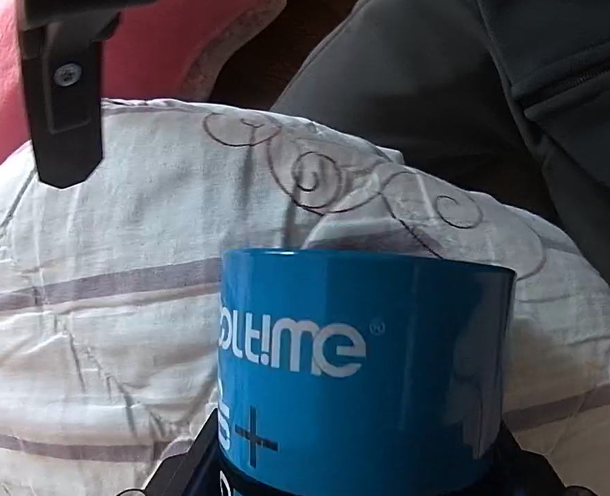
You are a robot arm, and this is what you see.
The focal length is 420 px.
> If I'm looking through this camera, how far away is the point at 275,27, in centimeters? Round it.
I'd say 73 centimeters.
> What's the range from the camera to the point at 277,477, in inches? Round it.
The depth is 3 inches.
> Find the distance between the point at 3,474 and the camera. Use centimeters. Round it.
Close to 14 centimeters.
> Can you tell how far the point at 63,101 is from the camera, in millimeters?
That's 82 millimeters.
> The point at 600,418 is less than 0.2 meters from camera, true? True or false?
true
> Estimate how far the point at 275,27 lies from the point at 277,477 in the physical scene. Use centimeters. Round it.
My estimate is 80 centimeters.
